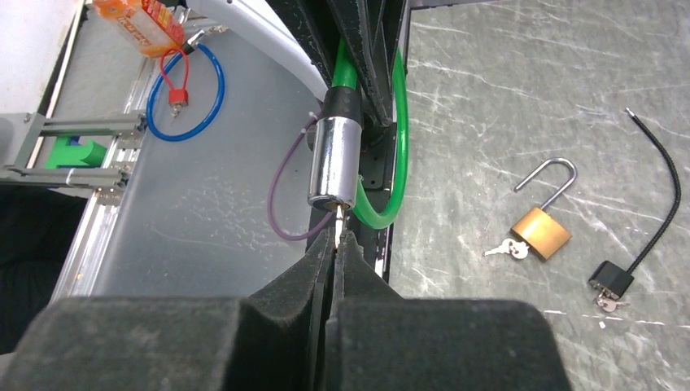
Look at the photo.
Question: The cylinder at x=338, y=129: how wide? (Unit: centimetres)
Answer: 2.0 cm

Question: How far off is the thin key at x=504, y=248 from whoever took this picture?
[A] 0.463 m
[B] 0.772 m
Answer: A

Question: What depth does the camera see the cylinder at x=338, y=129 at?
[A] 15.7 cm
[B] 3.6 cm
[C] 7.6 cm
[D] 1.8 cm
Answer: A

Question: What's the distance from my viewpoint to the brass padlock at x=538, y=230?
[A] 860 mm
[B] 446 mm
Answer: B

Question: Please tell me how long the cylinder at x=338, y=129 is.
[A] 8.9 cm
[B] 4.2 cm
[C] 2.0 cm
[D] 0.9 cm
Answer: B

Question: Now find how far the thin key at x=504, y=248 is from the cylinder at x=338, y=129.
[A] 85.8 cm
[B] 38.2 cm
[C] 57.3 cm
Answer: B

